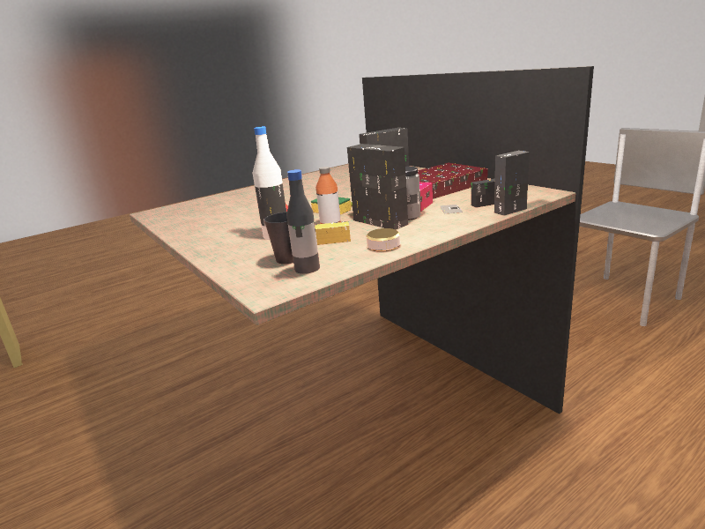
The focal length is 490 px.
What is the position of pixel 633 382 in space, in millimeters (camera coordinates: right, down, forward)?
(1134, 475, 1987)

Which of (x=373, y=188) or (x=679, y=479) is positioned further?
(x=679, y=479)

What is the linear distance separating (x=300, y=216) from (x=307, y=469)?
1.04 meters

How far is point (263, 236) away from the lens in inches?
54.71

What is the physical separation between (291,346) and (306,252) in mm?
1450

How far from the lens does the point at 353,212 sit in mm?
1458

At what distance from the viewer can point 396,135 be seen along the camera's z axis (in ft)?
5.68

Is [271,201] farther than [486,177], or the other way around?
[486,177]

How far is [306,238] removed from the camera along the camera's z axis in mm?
1100

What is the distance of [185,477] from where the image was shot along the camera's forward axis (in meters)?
1.73

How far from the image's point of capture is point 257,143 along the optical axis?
129.8 cm

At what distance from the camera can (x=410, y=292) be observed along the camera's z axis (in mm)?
2399

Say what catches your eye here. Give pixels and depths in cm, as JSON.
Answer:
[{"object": "box", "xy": [511, 182], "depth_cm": 136.4}, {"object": "bottle", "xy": [301, 227], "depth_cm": 108.8}]

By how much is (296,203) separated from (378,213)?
36.1 cm

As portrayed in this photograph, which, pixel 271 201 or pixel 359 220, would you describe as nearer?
pixel 271 201

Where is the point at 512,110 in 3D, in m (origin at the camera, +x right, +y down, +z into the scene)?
(0.532, -0.512, 1.636)

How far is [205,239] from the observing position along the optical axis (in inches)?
56.46

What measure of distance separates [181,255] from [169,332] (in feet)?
5.10
